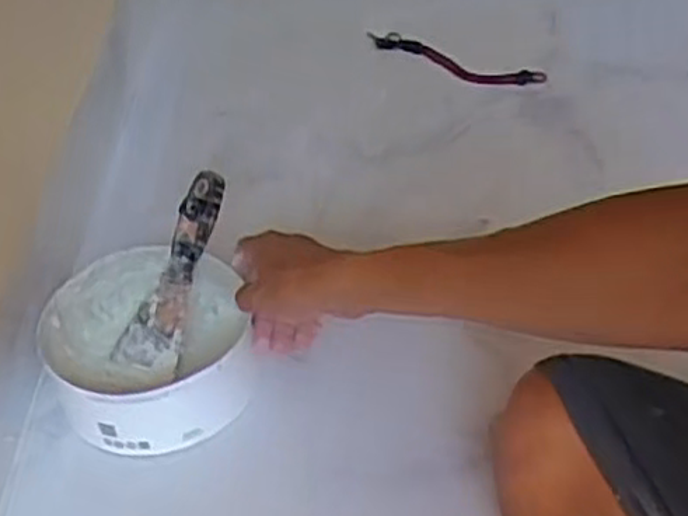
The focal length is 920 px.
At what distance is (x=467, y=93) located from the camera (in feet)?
3.507

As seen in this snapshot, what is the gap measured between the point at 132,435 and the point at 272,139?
0.444 metres

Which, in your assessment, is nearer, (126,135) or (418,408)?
(418,408)

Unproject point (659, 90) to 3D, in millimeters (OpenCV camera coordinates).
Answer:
(360, -191, 1051)

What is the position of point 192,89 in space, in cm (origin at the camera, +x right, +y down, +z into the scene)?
(-19.9, -22.2, 120.3)

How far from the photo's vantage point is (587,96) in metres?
1.048

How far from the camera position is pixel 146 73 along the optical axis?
1.219 m

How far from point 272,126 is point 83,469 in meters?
0.475

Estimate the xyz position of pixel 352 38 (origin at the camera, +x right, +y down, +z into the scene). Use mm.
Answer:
(11, -290, 1216)

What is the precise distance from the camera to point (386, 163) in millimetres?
1038

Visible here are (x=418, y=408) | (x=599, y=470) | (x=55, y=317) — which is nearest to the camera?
(x=599, y=470)

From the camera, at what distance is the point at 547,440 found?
1.831ft

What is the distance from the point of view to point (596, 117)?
1045 millimetres

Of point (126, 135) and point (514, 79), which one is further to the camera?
point (126, 135)

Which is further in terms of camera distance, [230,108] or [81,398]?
[230,108]

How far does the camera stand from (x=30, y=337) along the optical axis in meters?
0.777

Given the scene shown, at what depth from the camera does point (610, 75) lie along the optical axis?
3.460ft

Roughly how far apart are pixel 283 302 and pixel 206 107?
1.972ft

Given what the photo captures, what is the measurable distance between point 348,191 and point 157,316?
351 mm

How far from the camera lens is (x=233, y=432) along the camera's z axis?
71.6cm

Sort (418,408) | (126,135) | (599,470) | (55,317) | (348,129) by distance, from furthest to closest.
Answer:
(126,135)
(348,129)
(55,317)
(418,408)
(599,470)

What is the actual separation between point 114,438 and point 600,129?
63.9cm

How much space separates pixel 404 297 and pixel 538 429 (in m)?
0.121
